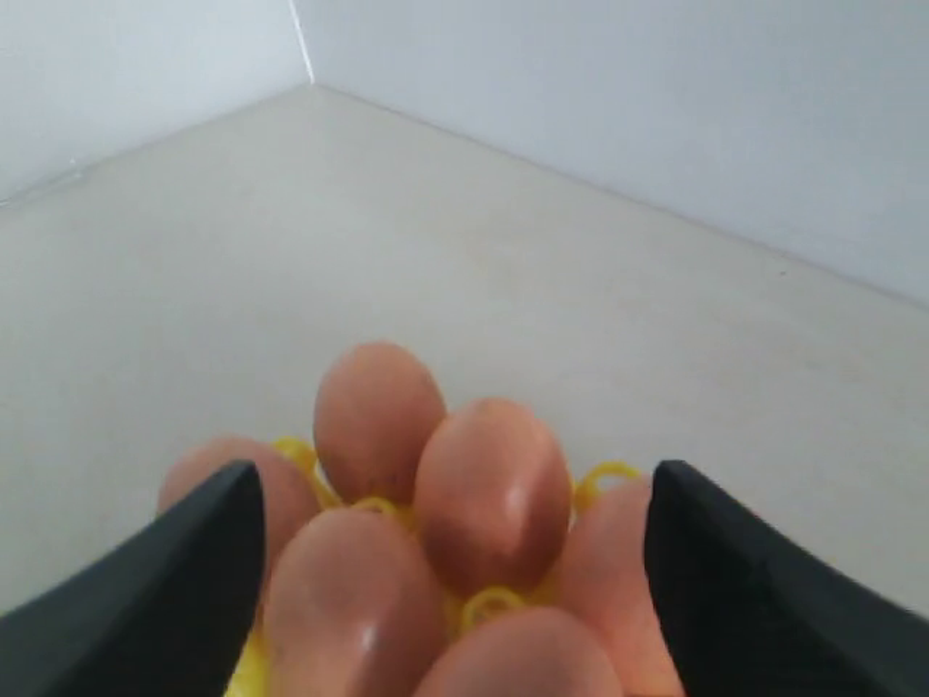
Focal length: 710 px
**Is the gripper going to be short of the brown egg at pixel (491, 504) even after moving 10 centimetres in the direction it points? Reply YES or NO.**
NO.

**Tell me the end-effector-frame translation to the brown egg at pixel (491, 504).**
0.8 centimetres right, then 3.2 centimetres down, then 4.6 centimetres forward.

